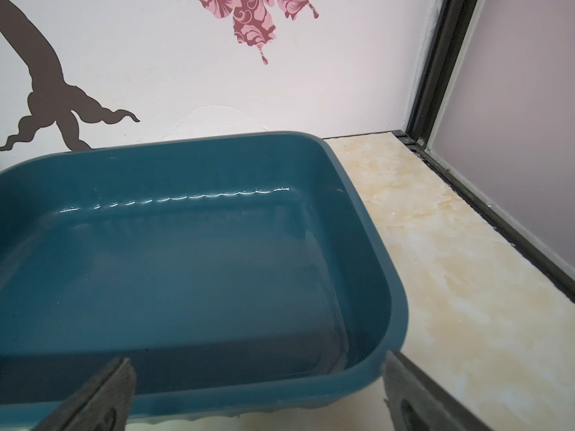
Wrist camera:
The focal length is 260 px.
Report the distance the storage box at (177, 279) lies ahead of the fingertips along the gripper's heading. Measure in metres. Estimated 0.131 metres.
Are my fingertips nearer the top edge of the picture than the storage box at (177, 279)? No.
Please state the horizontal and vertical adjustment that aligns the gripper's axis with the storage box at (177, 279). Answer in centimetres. Move 7.8 centimetres to the left and 6.2 centimetres down.
